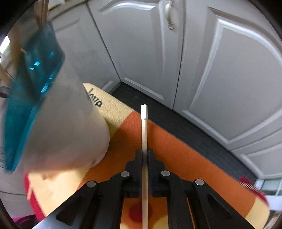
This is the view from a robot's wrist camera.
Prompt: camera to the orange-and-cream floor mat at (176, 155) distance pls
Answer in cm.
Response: It's about 12 cm away.

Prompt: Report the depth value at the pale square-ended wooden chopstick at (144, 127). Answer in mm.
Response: 133 mm.

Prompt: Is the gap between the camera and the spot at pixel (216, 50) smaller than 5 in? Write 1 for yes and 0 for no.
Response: 0

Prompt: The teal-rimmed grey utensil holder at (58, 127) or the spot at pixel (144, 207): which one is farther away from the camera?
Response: That would be the spot at pixel (144, 207).

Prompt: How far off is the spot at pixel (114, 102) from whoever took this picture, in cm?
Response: That's 16 cm.

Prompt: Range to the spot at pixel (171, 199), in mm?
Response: 52 mm from the camera.

